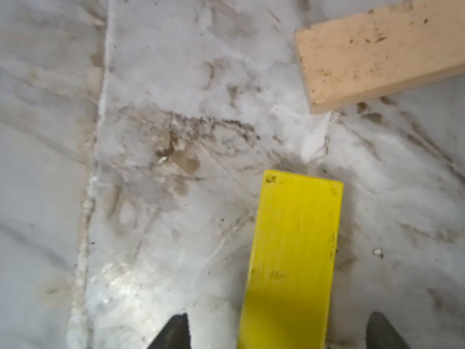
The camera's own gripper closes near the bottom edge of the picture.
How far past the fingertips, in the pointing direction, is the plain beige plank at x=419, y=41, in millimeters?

61 mm

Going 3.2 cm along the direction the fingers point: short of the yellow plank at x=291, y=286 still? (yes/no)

no

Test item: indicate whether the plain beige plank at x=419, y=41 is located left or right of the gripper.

right

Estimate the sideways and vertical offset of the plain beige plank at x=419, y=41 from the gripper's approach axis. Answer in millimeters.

right by 52 mm / up by 69 mm

